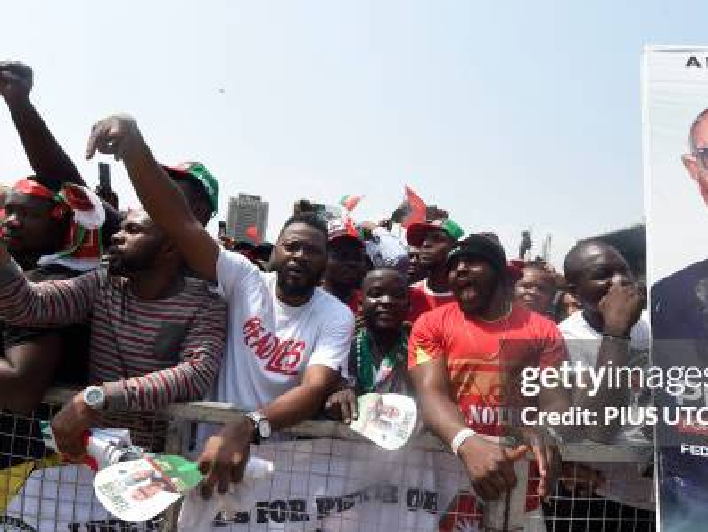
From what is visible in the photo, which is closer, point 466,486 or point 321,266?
point 466,486

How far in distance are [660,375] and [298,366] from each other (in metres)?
1.28

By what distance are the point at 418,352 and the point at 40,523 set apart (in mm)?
1493

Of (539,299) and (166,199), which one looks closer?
(166,199)

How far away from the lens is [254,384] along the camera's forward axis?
2.68 m

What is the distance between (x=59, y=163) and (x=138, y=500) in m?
1.96

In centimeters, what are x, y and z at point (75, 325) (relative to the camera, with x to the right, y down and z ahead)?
(-106, 23, 277)

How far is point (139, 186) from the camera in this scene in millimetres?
2610

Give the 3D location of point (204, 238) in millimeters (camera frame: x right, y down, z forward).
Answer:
(-564, -104, 2712)

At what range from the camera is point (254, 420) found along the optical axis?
2312 millimetres

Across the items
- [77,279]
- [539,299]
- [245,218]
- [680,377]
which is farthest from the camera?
[245,218]

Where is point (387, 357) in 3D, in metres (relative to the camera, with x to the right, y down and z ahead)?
(0.16, 0.42, 3.17)

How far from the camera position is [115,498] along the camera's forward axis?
2119 millimetres

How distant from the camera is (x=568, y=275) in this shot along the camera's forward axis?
328 centimetres

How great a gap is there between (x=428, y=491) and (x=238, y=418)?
0.71 metres

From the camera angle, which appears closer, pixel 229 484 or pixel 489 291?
pixel 229 484

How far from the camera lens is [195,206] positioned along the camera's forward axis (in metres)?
3.10

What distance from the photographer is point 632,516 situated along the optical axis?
248cm

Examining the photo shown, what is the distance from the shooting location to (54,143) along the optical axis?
3461 mm

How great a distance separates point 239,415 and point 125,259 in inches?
30.4

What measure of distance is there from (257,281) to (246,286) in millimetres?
57

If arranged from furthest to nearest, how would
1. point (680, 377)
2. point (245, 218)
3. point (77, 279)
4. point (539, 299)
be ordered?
1. point (245, 218)
2. point (539, 299)
3. point (77, 279)
4. point (680, 377)

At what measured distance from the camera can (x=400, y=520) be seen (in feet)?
7.98
